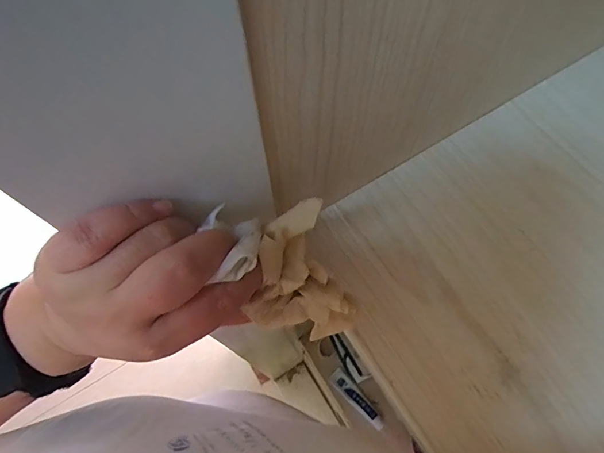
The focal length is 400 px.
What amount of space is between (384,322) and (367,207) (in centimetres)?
9.3

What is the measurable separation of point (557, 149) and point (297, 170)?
9.65 inches

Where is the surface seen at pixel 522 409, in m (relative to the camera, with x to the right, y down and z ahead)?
(0.145, 0.120, 0.262)

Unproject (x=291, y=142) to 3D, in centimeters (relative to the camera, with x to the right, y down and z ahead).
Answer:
(-0.6, -4.6, 22.0)

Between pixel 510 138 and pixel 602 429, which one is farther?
pixel 510 138

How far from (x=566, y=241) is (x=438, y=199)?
0.10 m

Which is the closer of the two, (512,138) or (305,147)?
(305,147)

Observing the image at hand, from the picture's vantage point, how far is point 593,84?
371 millimetres

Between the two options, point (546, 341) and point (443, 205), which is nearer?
point (546, 341)

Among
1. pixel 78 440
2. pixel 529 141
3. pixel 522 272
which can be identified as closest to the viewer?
pixel 78 440

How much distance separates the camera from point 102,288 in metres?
0.17

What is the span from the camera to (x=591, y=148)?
34.5 cm

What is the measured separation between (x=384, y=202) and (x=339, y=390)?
57.1 cm

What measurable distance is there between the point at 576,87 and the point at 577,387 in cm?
26.6

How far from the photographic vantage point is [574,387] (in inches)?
10.53

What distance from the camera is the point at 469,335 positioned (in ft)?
0.93

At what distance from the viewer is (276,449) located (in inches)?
9.01

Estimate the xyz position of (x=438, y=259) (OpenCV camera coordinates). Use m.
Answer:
(0.105, 0.026, 0.308)

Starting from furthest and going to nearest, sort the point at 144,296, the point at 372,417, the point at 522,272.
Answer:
1. the point at 372,417
2. the point at 522,272
3. the point at 144,296

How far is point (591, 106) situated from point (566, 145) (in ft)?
0.18

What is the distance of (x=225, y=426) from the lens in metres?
0.25

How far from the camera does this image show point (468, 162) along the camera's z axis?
340mm

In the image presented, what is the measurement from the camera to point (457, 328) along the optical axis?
0.938 ft
